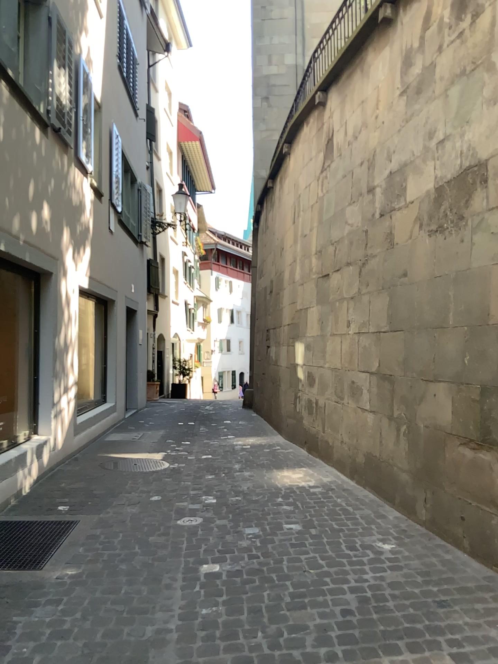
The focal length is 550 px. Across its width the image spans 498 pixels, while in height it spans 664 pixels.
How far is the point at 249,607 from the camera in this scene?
2713 mm

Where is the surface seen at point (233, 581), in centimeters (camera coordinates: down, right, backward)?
(137, -9, -301)

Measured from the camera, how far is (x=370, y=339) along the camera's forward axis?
191 inches

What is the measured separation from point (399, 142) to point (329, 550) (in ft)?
10.2

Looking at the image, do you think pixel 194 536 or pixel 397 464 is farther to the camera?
pixel 397 464

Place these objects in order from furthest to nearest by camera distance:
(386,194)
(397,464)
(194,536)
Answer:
(386,194) > (397,464) > (194,536)

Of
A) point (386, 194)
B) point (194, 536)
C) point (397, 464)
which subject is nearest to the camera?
point (194, 536)

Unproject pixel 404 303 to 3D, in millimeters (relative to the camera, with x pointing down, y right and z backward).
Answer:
(-203, 1180, -4219)

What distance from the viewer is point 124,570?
3189 mm

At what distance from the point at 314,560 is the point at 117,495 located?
6.91 ft

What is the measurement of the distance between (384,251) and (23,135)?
3289 mm

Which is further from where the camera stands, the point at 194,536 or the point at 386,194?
the point at 386,194

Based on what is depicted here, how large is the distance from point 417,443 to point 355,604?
1.51m

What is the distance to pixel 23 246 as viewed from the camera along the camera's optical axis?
476 centimetres

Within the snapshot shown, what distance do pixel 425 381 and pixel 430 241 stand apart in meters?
0.98

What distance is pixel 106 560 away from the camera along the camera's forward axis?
3342mm

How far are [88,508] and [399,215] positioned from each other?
3.37 m

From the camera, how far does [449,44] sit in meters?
3.72

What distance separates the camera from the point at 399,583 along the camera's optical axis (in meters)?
2.90

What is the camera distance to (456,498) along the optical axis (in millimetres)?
3398

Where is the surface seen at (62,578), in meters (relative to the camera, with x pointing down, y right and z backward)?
(1.40, -1.06, -3.11)

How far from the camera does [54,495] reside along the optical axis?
470cm
